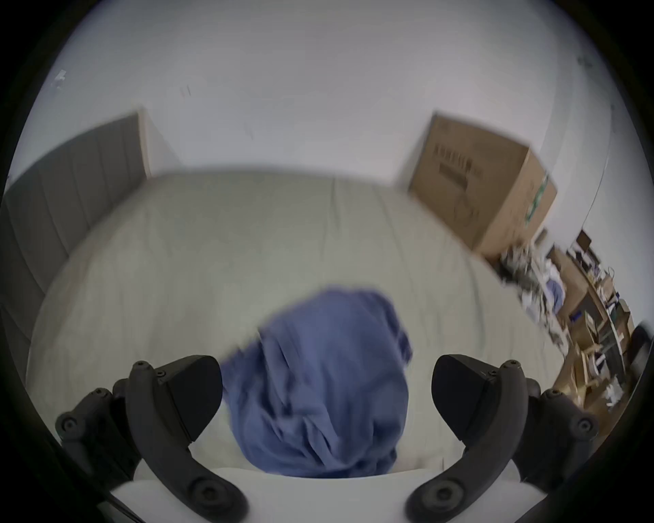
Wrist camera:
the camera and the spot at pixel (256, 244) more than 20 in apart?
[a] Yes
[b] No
b
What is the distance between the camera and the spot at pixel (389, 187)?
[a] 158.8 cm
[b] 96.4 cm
b
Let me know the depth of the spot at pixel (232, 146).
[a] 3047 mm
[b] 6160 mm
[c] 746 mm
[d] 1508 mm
c
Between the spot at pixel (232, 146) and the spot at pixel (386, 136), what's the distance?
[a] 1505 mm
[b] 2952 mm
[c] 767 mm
c
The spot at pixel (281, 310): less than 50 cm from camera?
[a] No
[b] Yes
b
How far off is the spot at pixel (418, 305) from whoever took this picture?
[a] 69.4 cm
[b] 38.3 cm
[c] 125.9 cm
b
